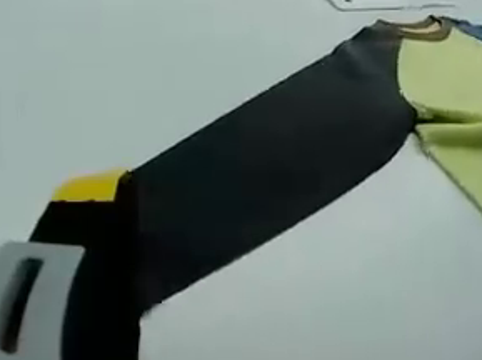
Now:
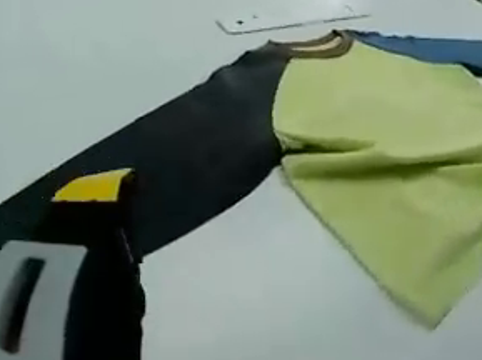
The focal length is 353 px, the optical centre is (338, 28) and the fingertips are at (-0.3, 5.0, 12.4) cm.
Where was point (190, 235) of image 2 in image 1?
[348, 194]
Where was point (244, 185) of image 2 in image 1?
[390, 148]
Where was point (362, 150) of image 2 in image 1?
[481, 123]
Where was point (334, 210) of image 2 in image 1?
[463, 172]
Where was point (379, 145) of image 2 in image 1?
out of view
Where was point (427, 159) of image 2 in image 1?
out of view
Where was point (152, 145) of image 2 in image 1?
[297, 111]
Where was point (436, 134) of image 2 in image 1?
out of view
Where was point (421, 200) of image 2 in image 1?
out of view
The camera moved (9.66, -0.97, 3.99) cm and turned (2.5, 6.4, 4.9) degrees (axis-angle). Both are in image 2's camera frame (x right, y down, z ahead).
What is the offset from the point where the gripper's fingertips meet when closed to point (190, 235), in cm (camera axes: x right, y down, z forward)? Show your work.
Same point in image 1: (348, 194)
Lens distortion: too large to triangulate
Depth: about 20.1 cm
Right of the camera: about -10.4 cm
Down from the camera: about 14.6 cm
Offset = (right, down, depth) - fingertips = (-10.4, 14.6, 20.1) - (-0.3, 5.0, 12.4) = (-10.1, 9.6, 7.7) cm
Between the fingers? no
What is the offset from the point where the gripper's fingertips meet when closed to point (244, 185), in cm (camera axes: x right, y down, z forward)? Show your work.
Same point in image 1: (390, 148)
Lens distortion: too large to triangulate
Depth: about 25.7 cm
Right of the camera: about -7.6 cm
Down from the camera: about 12.7 cm
Offset = (right, down, depth) - fingertips = (-7.6, 12.7, 25.7) - (-0.3, 5.0, 12.4) = (-7.3, 7.7, 13.3) cm
Between the fingers? no
